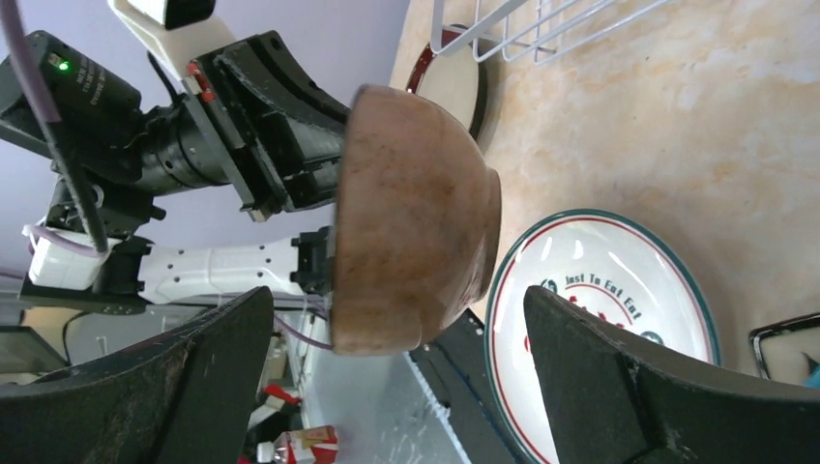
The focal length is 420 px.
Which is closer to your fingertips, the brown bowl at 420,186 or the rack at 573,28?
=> brown bowl
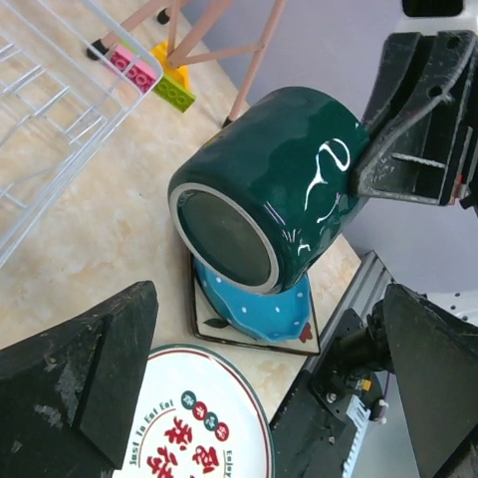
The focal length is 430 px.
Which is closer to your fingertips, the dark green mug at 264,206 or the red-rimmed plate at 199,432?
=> dark green mug
